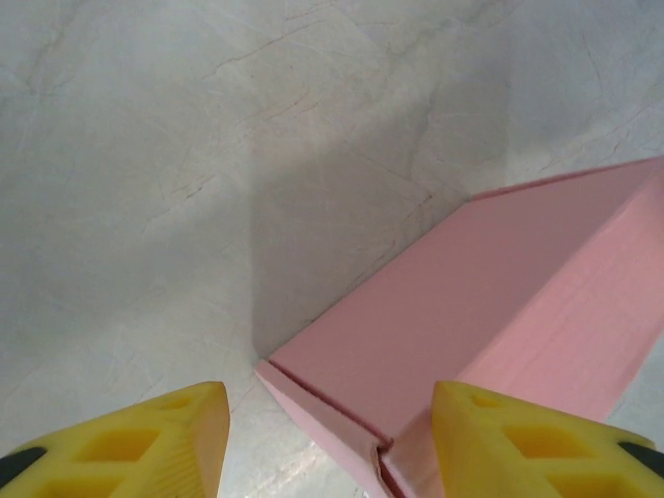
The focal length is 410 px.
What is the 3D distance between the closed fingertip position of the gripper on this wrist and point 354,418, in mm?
20

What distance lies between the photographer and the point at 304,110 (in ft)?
0.67

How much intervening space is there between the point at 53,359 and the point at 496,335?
157 millimetres

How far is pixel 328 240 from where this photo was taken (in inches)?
7.94

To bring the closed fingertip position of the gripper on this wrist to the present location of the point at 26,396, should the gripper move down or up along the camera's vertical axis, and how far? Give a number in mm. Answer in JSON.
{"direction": "down", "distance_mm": 19}

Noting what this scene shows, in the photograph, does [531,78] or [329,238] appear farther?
[531,78]

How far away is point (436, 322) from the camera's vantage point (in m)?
0.13

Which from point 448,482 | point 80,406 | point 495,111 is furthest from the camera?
point 495,111

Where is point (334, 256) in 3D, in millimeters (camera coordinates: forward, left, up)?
(202, -4, -3)

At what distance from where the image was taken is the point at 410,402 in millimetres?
102

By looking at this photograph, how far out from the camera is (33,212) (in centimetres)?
15.6

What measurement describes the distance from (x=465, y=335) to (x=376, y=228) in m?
0.10

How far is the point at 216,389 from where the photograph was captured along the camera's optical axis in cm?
8.5

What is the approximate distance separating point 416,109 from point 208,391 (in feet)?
0.65

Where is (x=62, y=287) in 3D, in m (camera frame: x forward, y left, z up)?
(0.157, 0.102, -0.015)

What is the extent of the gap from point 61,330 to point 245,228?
83mm

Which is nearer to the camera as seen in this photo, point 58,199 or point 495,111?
point 58,199

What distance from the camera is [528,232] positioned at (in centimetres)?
15.3

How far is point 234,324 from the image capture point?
181 millimetres

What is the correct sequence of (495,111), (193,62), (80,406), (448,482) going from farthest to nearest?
(495,111) → (193,62) → (80,406) → (448,482)

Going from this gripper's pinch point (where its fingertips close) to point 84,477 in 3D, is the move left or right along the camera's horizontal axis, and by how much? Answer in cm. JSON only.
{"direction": "left", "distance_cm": 3.5}

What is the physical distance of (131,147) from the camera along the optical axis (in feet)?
0.56

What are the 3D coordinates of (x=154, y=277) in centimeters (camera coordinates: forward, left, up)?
(17.0, 7.2, -1.1)

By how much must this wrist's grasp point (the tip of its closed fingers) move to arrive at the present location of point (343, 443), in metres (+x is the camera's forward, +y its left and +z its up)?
(0.012, -0.004, -0.015)

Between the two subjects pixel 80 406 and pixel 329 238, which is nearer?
pixel 80 406

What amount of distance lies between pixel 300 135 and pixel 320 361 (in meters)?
0.11

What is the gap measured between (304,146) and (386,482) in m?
0.15
